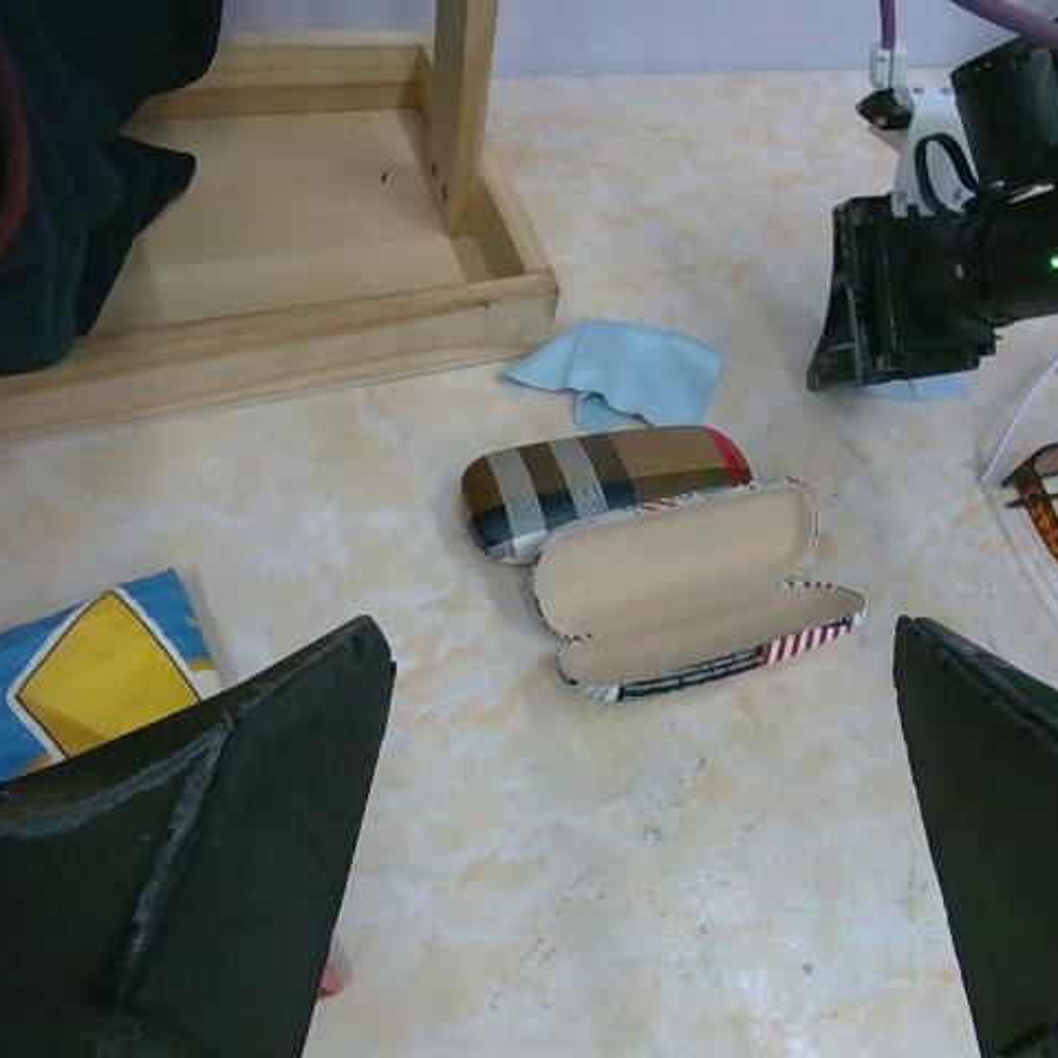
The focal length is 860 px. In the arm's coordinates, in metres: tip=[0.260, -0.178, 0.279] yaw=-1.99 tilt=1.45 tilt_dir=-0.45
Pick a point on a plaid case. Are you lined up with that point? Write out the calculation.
Plaid case: at (530, 490)
Where the gripper would land if lowered vertically: (503, 904)
Gap right in the image ~ -0.008 m (measured in the arm's xy plane; from this camera angle, the point appears right of the landing spot)
Gap up in the image ~ 0.183 m
Image right, in the arm's axes = (cos(yaw), sin(yaw)) = (cos(-1.99), sin(-1.99)) = (-0.407, -0.913)
Image up, in the arm's axes = (-sin(yaw), cos(yaw)) = (0.913, -0.407)
Move = gap right * image right + gap up * image up = -0.008 * (-0.407, -0.913) + 0.183 * (0.913, -0.407) = (0.170, -0.067) m
New position = tip + move = (0.260, -0.178) + (0.170, -0.067) = (0.430, -0.245) m
Distance to move = sqrt(0.170**2 + (-0.067)**2) = 0.183 m
Lined up (within 0.02 m)? 0.183 >= 0.02, so no
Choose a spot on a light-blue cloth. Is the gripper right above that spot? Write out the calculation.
Light-blue cloth: at (622, 369)
Where the gripper would land if lowered vertically: (503, 904)
Gap right in the image ~ 0.041 m
Gap up in the image ~ 0.296 m
Image right, in the arm's axes = (cos(yaw), sin(yaw)) = (cos(-1.99), sin(-1.99)) = (-0.407, -0.913)
Image up, in the arm's axes = (-sin(yaw), cos(yaw)) = (0.913, -0.407)
Move = gap right * image right + gap up * image up = 0.041 * (-0.407, -0.913) + 0.296 * (0.913, -0.407) = (0.254, -0.158) m
New position = tip + move = (0.260, -0.178) + (0.254, -0.158) = (0.514, -0.336) m
Distance to move = sqrt(0.254**2 + (-0.158)**2) = 0.299 m
Lined up (within 0.02 m)? 0.299 >= 0.02, so no
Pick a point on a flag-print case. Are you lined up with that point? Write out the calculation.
Flag-print case: at (677, 594)
Where the gripper would land if lowered vertically: (503, 904)
Gap right in the image ~ 0.077 m
Gap up in the image ~ 0.155 m
Image right, in the arm's axes = (cos(yaw), sin(yaw)) = (cos(-1.99), sin(-1.99)) = (-0.407, -0.913)
Image up, in the arm's axes = (-sin(yaw), cos(yaw)) = (0.913, -0.407)
Move = gap right * image right + gap up * image up = 0.077 * (-0.407, -0.913) + 0.155 * (0.913, -0.407) = (0.110, -0.133) m
New position = tip + move = (0.260, -0.178) + (0.110, -0.133) = (0.370, -0.311) m
Distance to move = sqrt(0.110**2 + (-0.133)**2) = 0.173 m
Lined up (within 0.02 m)? 0.173 >= 0.02, so no
